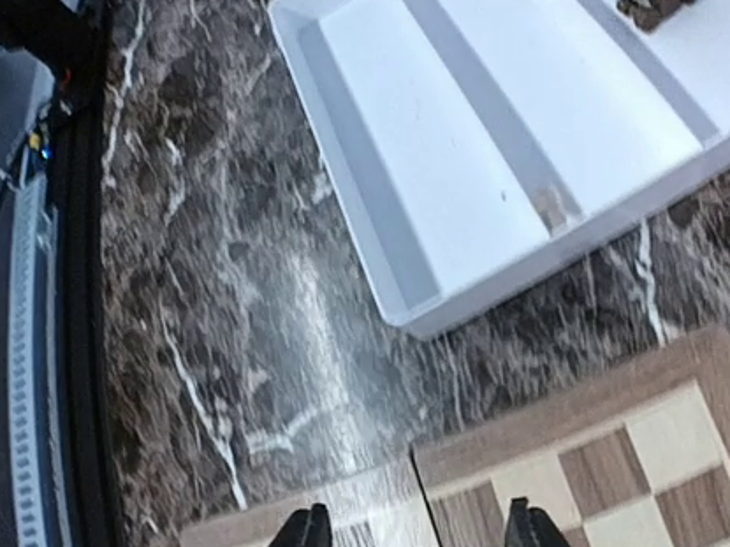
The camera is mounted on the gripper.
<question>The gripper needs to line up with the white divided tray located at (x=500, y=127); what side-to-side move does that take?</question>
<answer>44 millimeters to the right</answer>
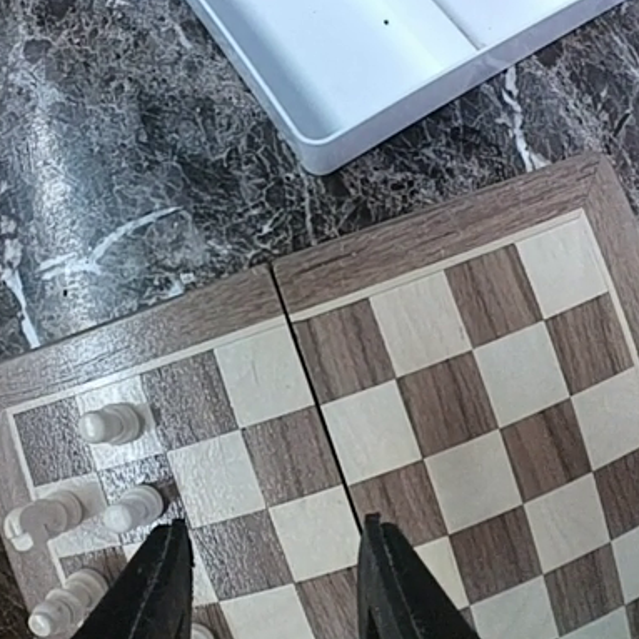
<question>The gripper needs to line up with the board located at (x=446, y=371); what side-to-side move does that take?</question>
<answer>60 millimeters to the right</answer>
